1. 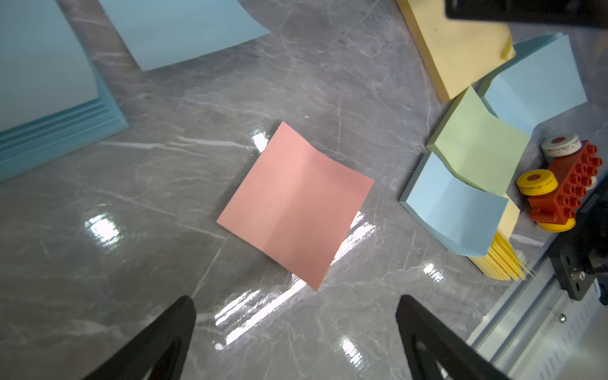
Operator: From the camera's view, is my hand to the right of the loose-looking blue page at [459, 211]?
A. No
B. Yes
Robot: A
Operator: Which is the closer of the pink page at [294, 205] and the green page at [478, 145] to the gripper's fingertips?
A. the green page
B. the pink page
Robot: B
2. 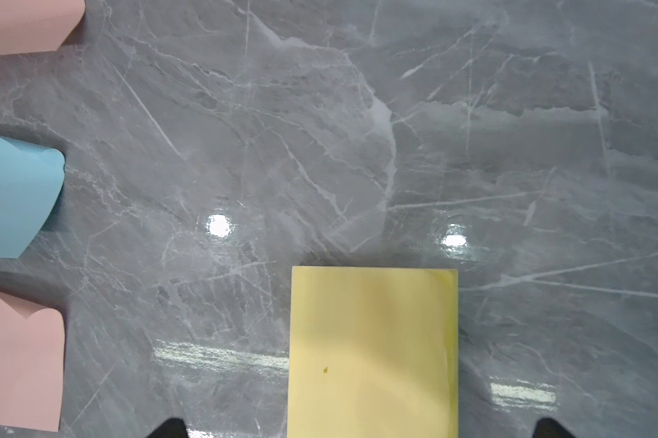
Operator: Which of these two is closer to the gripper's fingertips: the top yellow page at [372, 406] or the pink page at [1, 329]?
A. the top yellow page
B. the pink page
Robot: A
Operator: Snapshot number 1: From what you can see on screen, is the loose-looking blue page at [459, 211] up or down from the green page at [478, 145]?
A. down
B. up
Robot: A
